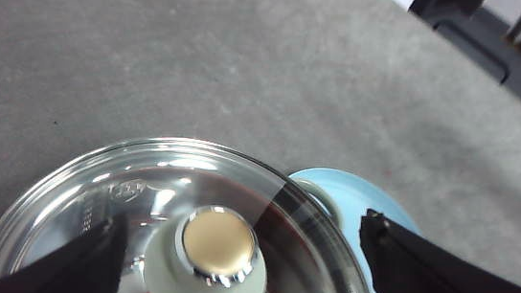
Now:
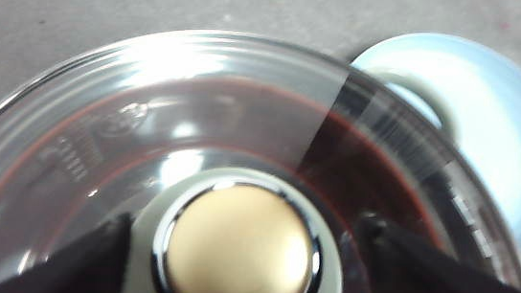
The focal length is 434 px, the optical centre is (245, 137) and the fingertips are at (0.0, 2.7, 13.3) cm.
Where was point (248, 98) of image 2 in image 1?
[214, 185]
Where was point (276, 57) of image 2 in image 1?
[237, 163]
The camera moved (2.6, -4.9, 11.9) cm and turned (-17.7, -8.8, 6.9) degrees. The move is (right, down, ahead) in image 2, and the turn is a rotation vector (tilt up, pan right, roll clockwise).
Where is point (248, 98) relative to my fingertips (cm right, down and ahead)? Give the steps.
In image 1: (214, 185)
Lens distortion: small
Corrected for the turn = (214, 185) rotated by (17.7, 8.8, -6.9) degrees = (279, 49)
Shift in y = 49 - 98 = -49 px
Pixels from centre = 49 - 137 = -88 px
Depth = (focal length * move down - pixels from centre * move ahead) / shift = (434 * (-4.9) - (-88) * 11.9) / (-49) = (-2126.6 - (-1047.2)) / (-49) = -1079.4 / (-49) = 22.0 cm
Right of the camera = (x - centre x) * depth / focal length = (248 - 245) * 22.0 / 434 = 0.2 cm
Down from the camera = (y - centre y) * depth / focal length = (98 - 137) * 22.0 / 434 = -2.0 cm
From the fingertips = (right, down, depth) - fingertips = (0.2, -2.0, 22.0) - (0.0, 2.7, 13.3) = (0.2, -4.7, 8.7) cm
Between the fingers? no
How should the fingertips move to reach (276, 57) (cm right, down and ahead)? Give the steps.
In image 1: (237, 163)
Lens distortion: small
Corrected for the turn = (237, 163) rotated by (17.7, 8.8, -6.9) degrees = (300, 23)
Shift in y = 23 - 57 = -34 px
Pixels from centre = 23 - 137 = -114 px
Depth = (focal length * move down - pixels from centre * move ahead) / shift = (434 * (-4.9) - (-114) * 11.9) / (-34) = (-2126.6 - (-1356.6)) / (-34) = -770 / (-34) = 22.6 cm
Right of the camera = (x - centre x) * depth / focal length = (276 - 245) * 22.6 / 434 = 1.6 cm
Down from the camera = (y - centre y) * depth / focal length = (57 - 137) * 22.6 / 434 = -4.2 cm
From the fingertips = (right, down, depth) - fingertips = (1.6, -4.2, 22.6) - (0.0, 2.7, 13.3) = (1.6, -6.9, 9.3) cm
Between the fingers? no
